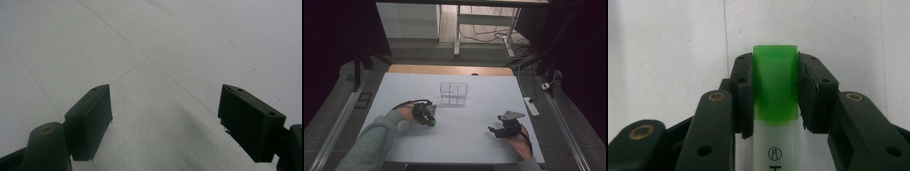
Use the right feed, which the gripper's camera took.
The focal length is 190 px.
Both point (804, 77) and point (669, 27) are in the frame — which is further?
point (669, 27)

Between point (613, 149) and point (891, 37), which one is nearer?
point (613, 149)

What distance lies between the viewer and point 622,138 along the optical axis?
0.06 m

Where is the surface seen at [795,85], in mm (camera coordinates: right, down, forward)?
(19, 0, 97)

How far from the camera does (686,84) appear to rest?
0.11 meters

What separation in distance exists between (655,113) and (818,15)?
0.11 metres

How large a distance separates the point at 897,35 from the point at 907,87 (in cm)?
3.2

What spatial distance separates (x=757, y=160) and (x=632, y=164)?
0.196ft

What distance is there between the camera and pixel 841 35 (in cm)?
10.9

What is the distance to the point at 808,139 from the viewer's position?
4.29 inches

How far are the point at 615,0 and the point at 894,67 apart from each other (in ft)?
0.56

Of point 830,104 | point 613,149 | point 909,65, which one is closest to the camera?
point 613,149

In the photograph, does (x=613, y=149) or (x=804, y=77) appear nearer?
(x=613, y=149)

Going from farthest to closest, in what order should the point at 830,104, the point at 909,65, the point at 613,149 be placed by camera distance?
the point at 909,65 > the point at 830,104 > the point at 613,149

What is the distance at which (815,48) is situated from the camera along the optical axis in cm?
10.9

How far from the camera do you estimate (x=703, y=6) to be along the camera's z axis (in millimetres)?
111

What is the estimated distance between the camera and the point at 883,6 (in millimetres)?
108

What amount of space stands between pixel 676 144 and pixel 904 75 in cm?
12.7

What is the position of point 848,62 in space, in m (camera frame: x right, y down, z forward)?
(0.053, -0.013, 0.109)

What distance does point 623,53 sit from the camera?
0.11m

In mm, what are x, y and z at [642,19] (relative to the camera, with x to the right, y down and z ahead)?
(-70, -39, 112)

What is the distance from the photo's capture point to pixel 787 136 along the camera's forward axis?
96 millimetres
